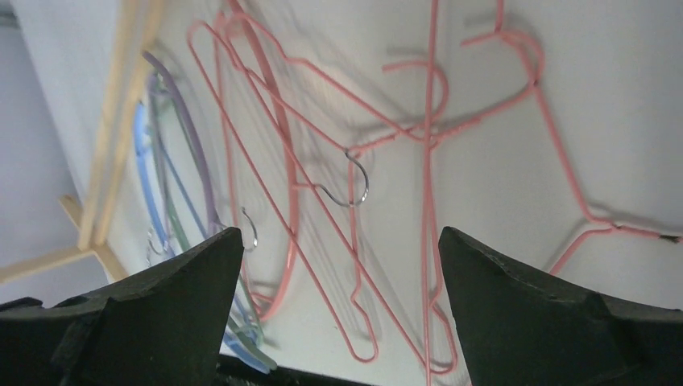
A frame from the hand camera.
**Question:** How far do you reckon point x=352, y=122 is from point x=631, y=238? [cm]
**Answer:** 22.8 cm

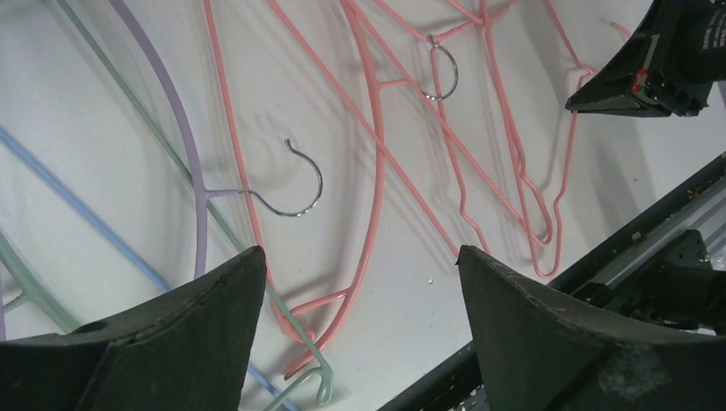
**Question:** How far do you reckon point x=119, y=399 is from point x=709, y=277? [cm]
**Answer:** 50.9 cm

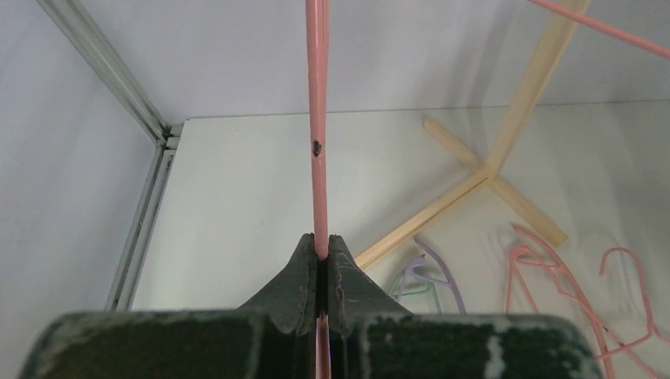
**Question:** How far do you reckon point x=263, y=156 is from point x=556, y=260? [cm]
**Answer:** 46.7 cm

